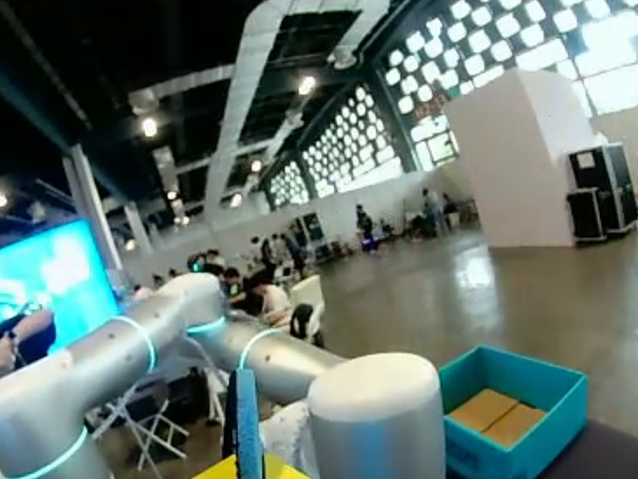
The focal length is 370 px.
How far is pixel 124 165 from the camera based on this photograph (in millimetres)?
7096

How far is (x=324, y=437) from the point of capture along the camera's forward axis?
0.714 ft

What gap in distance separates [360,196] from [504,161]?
3.78 metres

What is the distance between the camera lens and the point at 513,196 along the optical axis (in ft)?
17.54

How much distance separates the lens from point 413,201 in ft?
27.31

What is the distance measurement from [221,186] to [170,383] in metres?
5.52

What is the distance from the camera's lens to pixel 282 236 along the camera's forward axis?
7978 mm

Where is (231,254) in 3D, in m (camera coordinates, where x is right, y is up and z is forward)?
(-1.821, -0.293, 7.576)

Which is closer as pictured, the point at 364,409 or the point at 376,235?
the point at 364,409

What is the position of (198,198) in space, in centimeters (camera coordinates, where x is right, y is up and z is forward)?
(-264.6, 98.6, 794.3)

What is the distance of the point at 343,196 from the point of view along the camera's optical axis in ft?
27.77

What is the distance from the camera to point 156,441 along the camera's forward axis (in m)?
2.60

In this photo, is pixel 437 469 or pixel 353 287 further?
pixel 353 287

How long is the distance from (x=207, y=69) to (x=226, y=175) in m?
2.65

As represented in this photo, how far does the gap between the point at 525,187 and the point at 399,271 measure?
261.1 cm

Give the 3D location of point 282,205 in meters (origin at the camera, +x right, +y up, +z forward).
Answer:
(-0.815, 0.784, 8.377)

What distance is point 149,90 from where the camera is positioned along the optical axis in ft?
18.67

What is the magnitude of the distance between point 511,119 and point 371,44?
13.058ft

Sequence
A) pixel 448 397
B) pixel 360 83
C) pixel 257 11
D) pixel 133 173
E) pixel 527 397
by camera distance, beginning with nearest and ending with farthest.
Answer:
pixel 527 397
pixel 448 397
pixel 257 11
pixel 133 173
pixel 360 83

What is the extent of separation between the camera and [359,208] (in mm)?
8342

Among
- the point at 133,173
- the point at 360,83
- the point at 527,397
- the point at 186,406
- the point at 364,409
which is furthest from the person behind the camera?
the point at 360,83

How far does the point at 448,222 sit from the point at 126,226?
723.4 cm

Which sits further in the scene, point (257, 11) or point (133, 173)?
point (133, 173)
